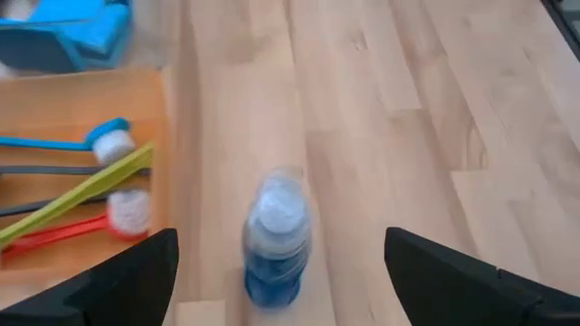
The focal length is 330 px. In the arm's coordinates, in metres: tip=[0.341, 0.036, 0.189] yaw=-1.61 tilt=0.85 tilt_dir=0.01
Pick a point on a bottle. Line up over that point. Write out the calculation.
Bottle: at (278, 221)
Going straight down, the gripper lands at: (282, 319)
Gap right in the picture ≈ -0.002 m
Gap up in the picture ≈ 0.021 m
Picture right, in the arm's axes = (cos(yaw), sin(yaw)) = (cos(-1.61), sin(-1.61)) = (-0.039, -0.999)
Picture up, in the arm's axes = (-sin(yaw), cos(yaw)) = (0.999, -0.039)
Move = gap right × picture right + gap up × picture up = -0.002 × (-0.039, -0.999) + 0.021 × (0.999, -0.039) = (0.021, 0.001) m
New position = tip + move = (0.341, 0.036) + (0.021, 0.001) = (0.362, 0.037) m
Distance to move = √(0.021² + 0.001²) = 0.021 m
Lined up before moving (within 0.02 m)? 0.021 ≥ 0.02, so no
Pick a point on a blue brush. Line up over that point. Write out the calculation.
Blue brush: at (107, 141)
Going straight down, the gripper lands at: (282, 319)
Gap right in the picture ≈ -0.162 m
Gap up in the picture ≈ 0.155 m
Picture right, in the arm's axes = (cos(yaw), sin(yaw)) = (cos(-1.61), sin(-1.61)) = (-0.039, -0.999)
Picture up, in the arm's axes = (-sin(yaw), cos(yaw)) = (0.999, -0.039)
Move = gap right × picture right + gap up × picture up = -0.162 × (-0.039, -0.999) + 0.155 × (0.999, -0.039) = (0.161, 0.156) m
New position = tip + move = (0.341, 0.036) + (0.161, 0.156) = (0.502, 0.192) m
Distance to move = √(0.161² + 0.156²) = 0.224 m
Lined up before moving (within 0.02 m)? 0.224 ≥ 0.02, so no
